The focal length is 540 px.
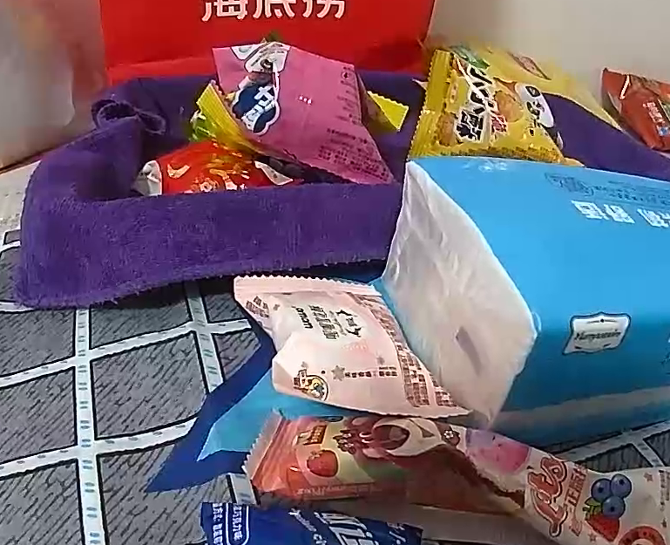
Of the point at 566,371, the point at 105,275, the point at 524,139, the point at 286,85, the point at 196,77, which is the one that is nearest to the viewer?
the point at 566,371

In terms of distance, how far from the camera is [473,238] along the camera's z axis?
13.7cm

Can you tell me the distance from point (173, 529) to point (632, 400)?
135 mm

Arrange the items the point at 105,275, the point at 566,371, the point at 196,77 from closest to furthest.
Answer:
the point at 566,371 → the point at 105,275 → the point at 196,77

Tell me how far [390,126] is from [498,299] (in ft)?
0.570

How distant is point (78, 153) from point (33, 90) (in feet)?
0.490

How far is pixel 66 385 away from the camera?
15.3 centimetres

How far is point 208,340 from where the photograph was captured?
171mm

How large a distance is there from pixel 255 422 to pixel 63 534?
62 millimetres

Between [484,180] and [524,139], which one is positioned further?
[524,139]

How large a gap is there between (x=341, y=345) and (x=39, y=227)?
0.121 metres

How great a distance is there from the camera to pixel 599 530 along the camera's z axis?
10.8 centimetres

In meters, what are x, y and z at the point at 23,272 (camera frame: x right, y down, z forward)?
(-0.121, -0.007, 0.188)

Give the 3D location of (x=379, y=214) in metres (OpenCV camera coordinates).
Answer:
(0.016, -0.021, 0.194)

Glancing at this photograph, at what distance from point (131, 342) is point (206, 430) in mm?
47

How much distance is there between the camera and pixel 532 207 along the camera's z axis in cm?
14.6

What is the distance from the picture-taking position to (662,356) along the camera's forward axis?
0.129 m

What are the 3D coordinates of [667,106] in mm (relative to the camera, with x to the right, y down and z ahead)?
(351, -206, 484)

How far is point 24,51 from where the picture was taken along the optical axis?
11.35 inches

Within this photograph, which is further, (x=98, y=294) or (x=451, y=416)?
(x=98, y=294)

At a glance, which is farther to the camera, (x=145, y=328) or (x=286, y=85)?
(x=286, y=85)

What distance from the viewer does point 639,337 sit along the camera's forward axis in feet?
0.397

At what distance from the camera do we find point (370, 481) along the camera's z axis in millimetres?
114
